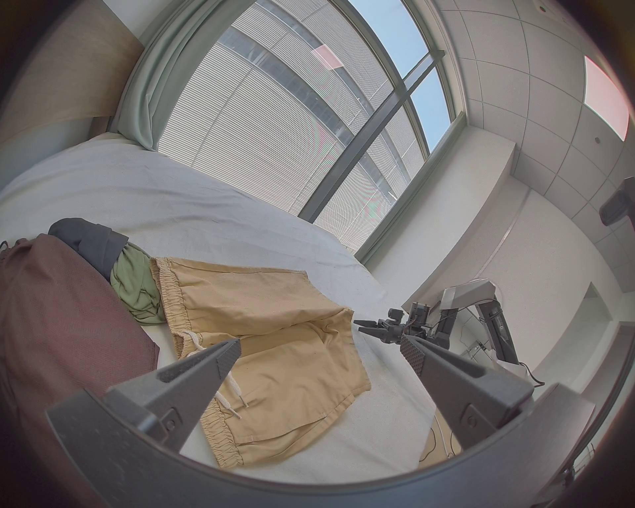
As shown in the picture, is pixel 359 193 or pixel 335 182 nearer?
pixel 335 182

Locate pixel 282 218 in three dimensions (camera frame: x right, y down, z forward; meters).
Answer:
(-0.223, -0.230, 1.084)

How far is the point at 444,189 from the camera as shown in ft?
5.82

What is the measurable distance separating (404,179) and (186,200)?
2.28m

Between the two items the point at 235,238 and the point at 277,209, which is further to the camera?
the point at 277,209

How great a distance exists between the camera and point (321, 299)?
1.809ft

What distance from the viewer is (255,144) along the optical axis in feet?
3.30

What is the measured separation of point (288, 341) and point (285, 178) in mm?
1276

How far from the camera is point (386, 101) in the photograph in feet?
4.01

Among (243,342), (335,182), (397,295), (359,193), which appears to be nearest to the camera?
(243,342)

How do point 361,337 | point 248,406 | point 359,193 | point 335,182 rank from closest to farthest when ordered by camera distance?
point 248,406 → point 361,337 → point 335,182 → point 359,193

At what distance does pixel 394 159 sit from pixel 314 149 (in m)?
1.00

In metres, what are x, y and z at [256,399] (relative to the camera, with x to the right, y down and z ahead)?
(-0.086, 0.206, 0.189)

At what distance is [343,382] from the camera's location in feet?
0.95

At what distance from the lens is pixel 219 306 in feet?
0.74

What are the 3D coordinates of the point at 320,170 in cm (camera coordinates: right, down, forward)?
(2.5, -74.4, 142.0)

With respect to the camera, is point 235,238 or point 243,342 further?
point 235,238

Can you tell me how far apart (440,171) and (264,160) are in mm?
2156

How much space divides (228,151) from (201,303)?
1.12 meters

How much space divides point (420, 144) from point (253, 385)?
2605mm

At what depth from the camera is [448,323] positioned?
38.2 centimetres

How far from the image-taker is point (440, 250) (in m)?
1.75

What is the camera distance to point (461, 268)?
205.7cm
